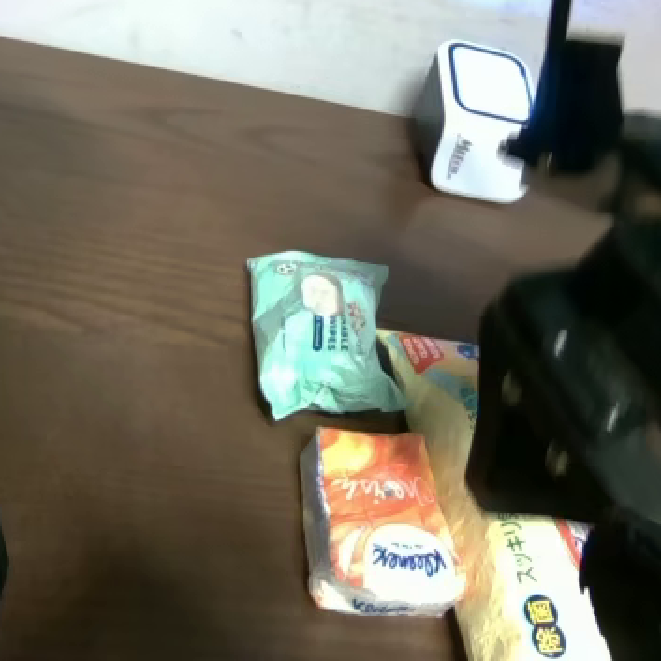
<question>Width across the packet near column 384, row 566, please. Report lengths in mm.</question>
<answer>about 56 millimetres</answer>
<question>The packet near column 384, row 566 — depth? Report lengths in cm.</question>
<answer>about 22.5 centimetres</answer>
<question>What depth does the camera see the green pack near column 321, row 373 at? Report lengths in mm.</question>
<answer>about 293 millimetres</answer>
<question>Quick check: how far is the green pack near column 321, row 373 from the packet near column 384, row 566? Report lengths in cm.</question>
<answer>about 9.7 centimetres</answer>
